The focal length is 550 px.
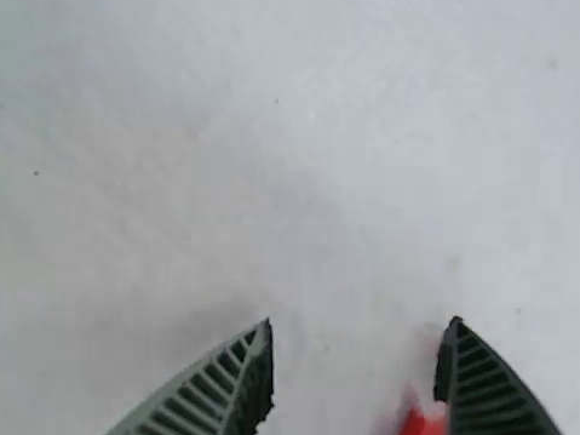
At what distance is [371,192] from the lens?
0.528 ft

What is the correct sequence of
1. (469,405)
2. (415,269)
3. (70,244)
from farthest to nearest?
1. (415,269)
2. (70,244)
3. (469,405)

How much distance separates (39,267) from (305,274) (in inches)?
2.68

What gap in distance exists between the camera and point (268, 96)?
0.514 ft

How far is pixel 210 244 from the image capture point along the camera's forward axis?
0.15m

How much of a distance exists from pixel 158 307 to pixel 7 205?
0.143 ft

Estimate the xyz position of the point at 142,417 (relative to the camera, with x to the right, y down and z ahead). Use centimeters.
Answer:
(-2.5, 3.3, 9.1)

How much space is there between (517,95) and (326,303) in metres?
0.09

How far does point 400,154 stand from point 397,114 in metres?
0.01

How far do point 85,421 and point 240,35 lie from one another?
0.11 meters

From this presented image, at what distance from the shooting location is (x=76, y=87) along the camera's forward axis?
0.473 ft

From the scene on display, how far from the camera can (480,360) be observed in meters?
0.11

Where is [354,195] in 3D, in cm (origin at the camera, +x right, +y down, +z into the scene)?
(1.9, -0.6, 16.0)

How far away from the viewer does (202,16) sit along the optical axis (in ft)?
0.51

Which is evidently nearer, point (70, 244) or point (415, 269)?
point (70, 244)

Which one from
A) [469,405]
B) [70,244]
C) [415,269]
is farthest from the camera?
[415,269]

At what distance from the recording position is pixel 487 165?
0.564 ft

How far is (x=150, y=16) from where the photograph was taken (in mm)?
151

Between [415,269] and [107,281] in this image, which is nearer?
[107,281]

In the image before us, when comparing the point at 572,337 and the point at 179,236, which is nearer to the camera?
the point at 179,236

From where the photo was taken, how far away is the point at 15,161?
0.454 ft

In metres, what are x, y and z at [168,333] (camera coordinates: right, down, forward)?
(-0.031, 0.030, 0.142)

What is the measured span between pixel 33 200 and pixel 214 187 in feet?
0.15
